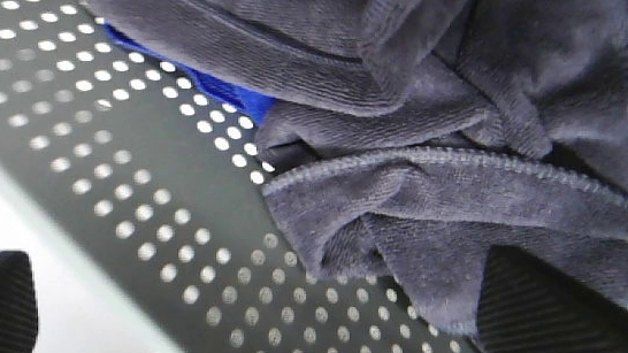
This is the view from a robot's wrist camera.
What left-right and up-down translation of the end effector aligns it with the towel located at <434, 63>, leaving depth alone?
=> 2.5 inches right, then 1.0 inches up
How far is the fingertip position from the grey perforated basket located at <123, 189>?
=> approx. 3.6 inches
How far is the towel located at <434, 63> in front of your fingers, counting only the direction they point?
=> approx. 3.8 inches
